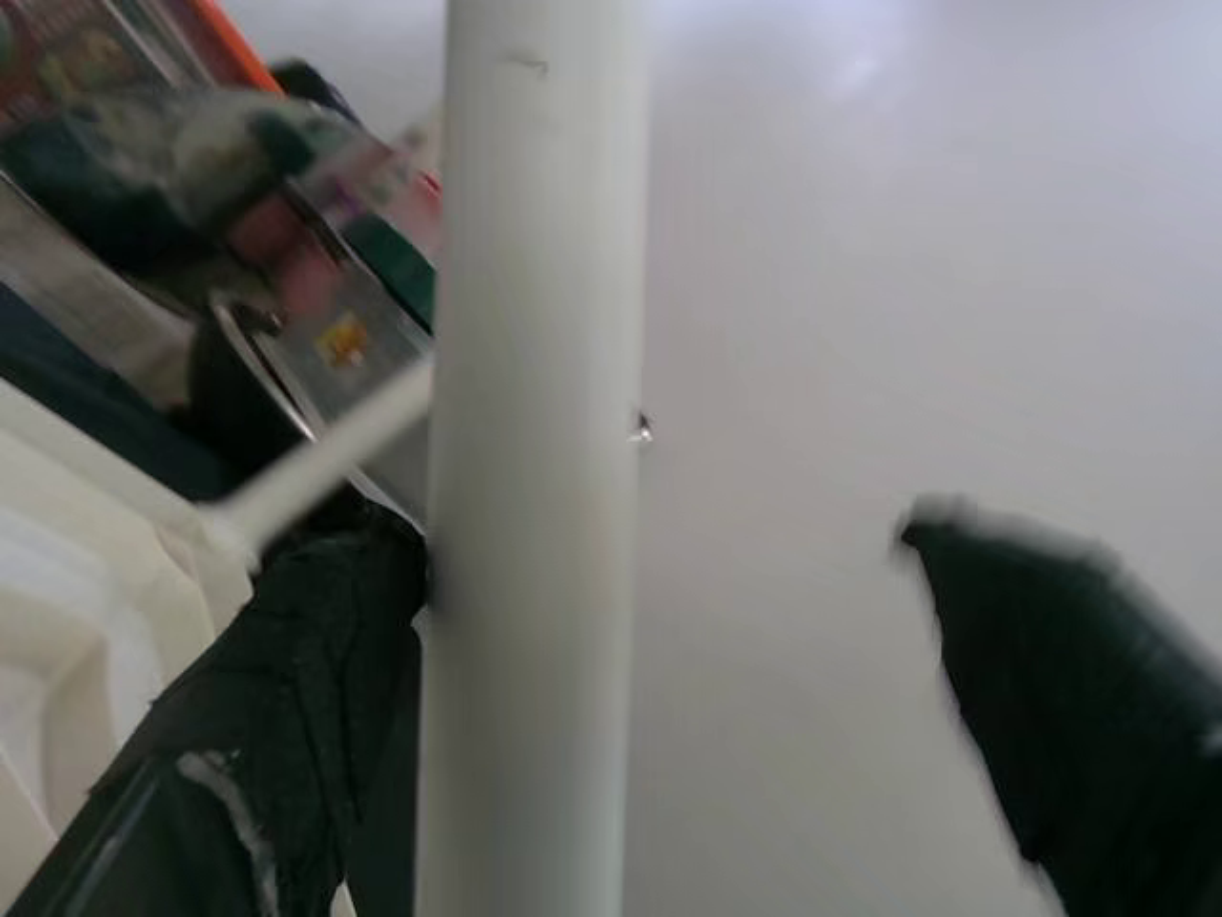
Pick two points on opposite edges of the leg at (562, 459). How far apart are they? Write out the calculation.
Real span: about 2.7 cm
Opposite edges: (431, 454), (637, 462)
Span in pixels = sqrt((637 - 431)^2 + (462 - 454)^2) = 206 px
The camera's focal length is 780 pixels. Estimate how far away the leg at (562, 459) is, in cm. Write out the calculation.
Depth = focal length * real span / span in pixels = 780 * 2.7 / 206 = 10.2 cm
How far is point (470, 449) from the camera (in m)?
0.096
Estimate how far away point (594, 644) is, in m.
0.098
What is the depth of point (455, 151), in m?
0.096
